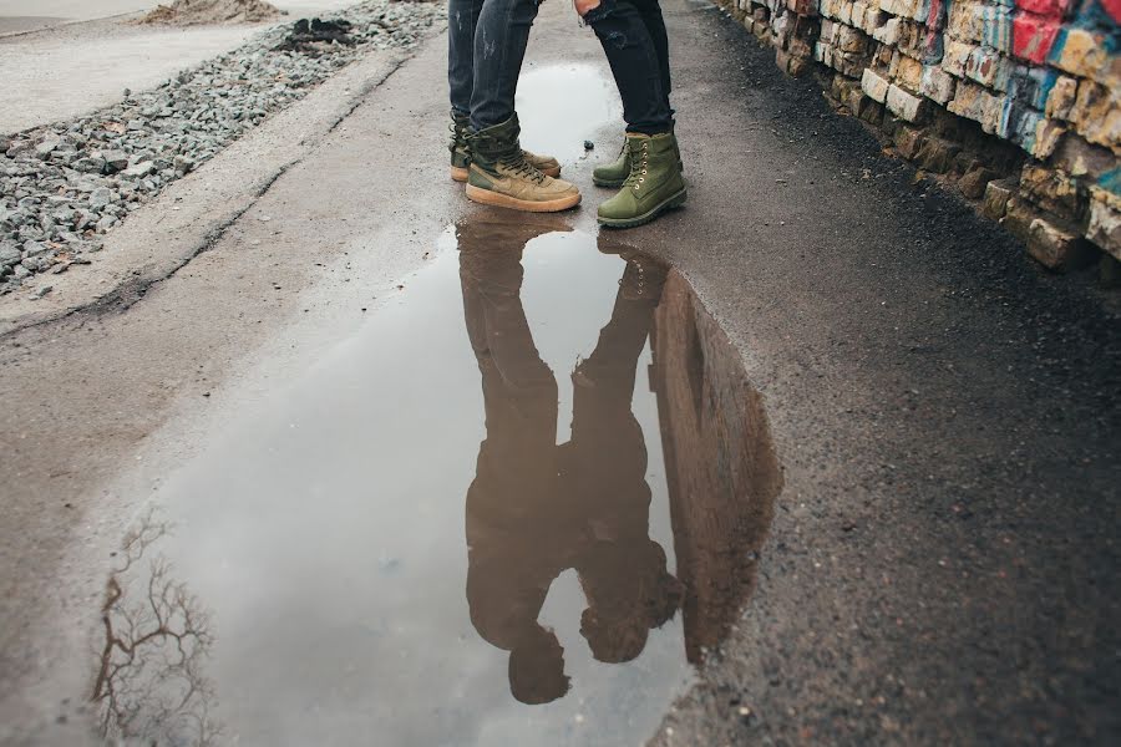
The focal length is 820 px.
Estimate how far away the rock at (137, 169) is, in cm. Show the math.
Opposite edges: (120, 173), (154, 163)
Physical span ~ 17.2 cm
Apparent span = sqrt((154 - 120)**2 + (173 - 163)**2) = 35 px
Depth = focal length * physical span / apparent span = 820 * 17.2 / 35 = 403.0 cm
